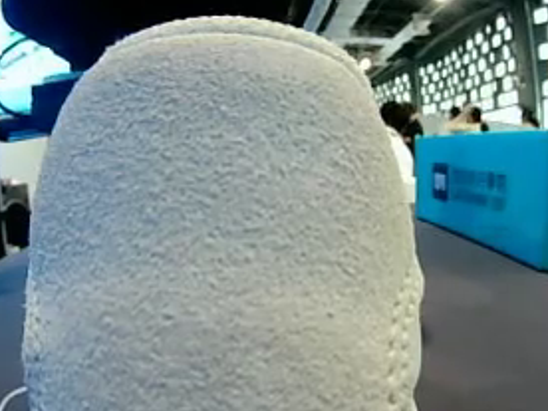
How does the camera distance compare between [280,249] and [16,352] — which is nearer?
[280,249]

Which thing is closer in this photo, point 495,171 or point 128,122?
point 128,122

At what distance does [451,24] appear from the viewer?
6503 millimetres

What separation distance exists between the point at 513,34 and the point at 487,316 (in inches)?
280.78

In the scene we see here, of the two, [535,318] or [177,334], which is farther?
[535,318]

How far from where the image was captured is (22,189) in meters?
3.11

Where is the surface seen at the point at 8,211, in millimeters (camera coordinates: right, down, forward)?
(-2113, -16, 2880)

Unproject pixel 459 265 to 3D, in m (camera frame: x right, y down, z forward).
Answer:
(0.192, 0.056, 0.398)

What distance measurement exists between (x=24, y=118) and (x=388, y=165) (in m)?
0.13

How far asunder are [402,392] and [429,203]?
0.64m

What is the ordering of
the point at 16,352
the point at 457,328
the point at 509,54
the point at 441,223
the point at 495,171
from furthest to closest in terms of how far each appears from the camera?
the point at 509,54 → the point at 441,223 → the point at 495,171 → the point at 457,328 → the point at 16,352

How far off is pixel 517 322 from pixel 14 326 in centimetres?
36.4

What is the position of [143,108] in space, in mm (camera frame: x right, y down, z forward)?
(-18, -14, 56)

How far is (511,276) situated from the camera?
350 mm

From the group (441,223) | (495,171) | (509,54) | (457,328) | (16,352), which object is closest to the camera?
(16,352)

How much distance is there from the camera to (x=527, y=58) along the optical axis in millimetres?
5406

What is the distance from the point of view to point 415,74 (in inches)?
259.01

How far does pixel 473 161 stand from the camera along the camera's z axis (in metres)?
0.50

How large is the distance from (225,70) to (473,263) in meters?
0.41

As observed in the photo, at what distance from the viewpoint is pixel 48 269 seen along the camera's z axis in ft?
0.17

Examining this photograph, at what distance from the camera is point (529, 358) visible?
19.8 cm

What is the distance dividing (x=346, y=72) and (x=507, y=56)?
7299 mm

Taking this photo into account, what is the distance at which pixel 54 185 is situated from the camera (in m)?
0.06
